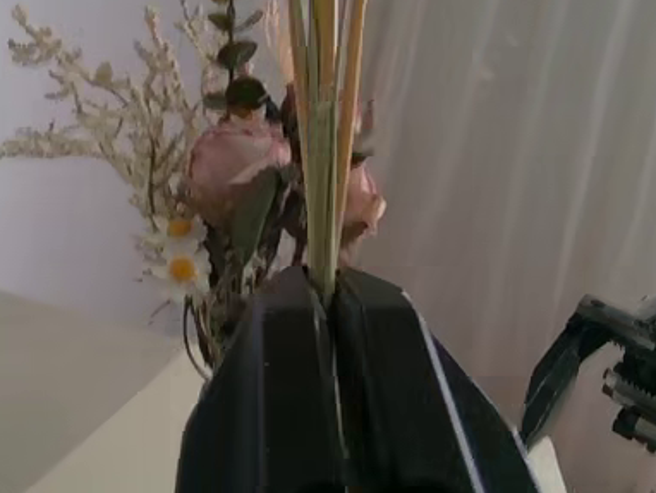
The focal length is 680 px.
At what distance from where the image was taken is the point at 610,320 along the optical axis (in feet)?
1.014

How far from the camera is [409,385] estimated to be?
70mm

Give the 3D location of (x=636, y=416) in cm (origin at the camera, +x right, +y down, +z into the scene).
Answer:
(13.0, 7.2, 30.2)

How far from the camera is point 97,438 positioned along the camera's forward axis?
1.885 feet

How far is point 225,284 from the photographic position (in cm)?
20.5

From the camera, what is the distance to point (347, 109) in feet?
0.293

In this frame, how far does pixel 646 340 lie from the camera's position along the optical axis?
0.291 metres

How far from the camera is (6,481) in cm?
48.6

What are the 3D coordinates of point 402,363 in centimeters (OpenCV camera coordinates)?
(0.8, 1.2, 7.2)

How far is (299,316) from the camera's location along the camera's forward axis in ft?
0.252

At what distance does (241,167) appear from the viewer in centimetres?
20.6
